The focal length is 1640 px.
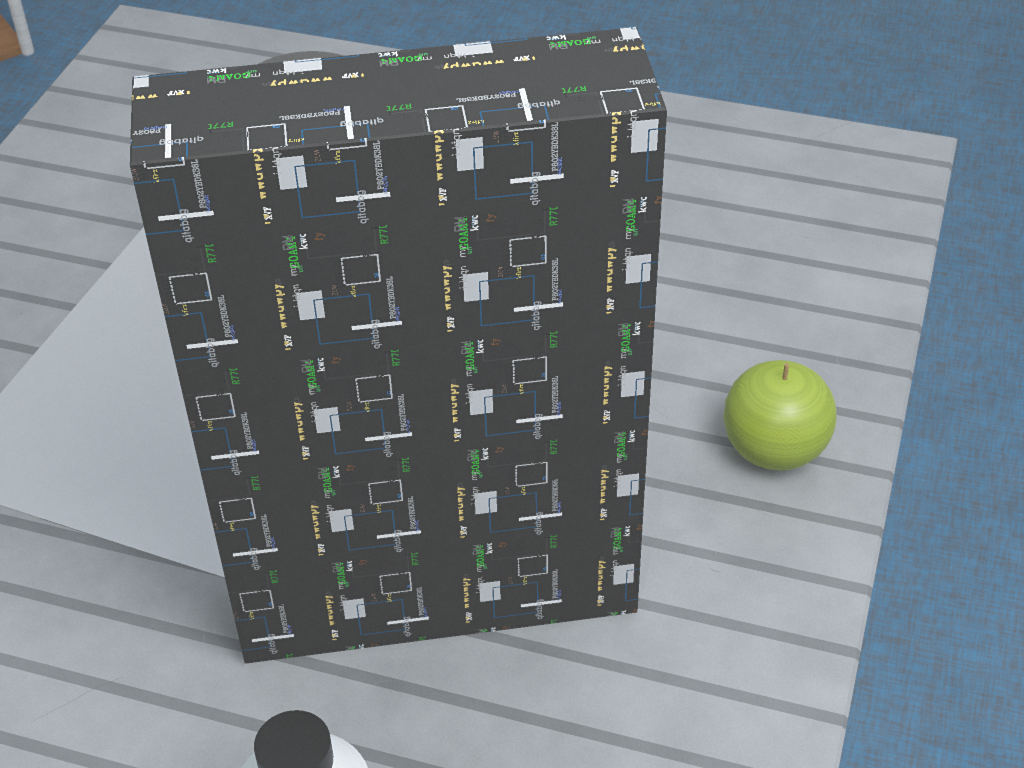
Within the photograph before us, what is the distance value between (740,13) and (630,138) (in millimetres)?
1804

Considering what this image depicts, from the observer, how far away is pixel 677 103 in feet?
3.698

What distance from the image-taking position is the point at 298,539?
74.4 cm

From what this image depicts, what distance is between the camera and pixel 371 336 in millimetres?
662

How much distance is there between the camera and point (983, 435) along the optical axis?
1754mm

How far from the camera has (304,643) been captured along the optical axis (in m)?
0.799

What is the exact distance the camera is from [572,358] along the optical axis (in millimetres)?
688

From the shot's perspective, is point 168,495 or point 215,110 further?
point 168,495

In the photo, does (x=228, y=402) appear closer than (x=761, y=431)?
Yes

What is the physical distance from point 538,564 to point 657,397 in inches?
7.10

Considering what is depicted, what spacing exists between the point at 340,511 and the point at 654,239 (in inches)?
7.71

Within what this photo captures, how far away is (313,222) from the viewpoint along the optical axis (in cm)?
61.7

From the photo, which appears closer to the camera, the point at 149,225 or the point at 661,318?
the point at 149,225

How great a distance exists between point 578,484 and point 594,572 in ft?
0.218

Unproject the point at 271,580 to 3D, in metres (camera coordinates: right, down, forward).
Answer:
(-0.112, 0.091, 0.762)

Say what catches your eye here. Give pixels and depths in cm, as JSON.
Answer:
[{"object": "box", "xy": [413, 329], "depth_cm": 66.3}]

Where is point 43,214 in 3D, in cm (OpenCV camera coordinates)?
(-30.2, -10.9, 105.5)

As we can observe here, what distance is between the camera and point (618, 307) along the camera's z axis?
67.1cm
